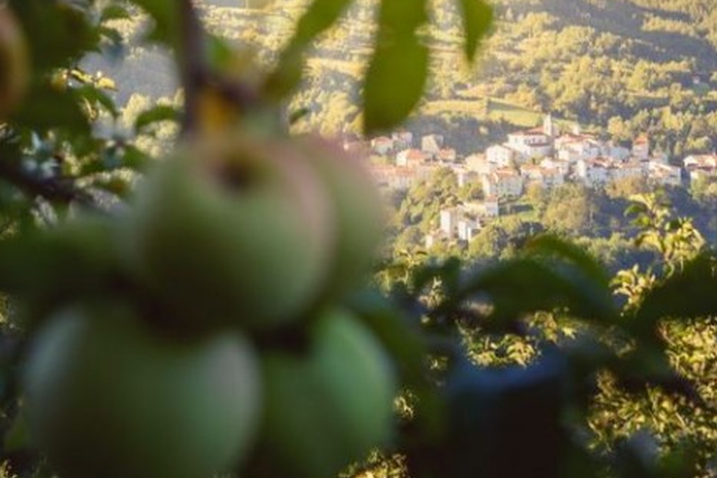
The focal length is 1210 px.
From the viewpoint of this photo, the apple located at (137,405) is 0.370 m away.
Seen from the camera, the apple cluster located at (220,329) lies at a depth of 0.373 m.
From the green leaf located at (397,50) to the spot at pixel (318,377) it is 0.124 m.
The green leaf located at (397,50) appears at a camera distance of 0.432 m.
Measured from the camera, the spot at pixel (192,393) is 0.363 m away.
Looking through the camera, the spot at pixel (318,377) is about 0.386 m away.
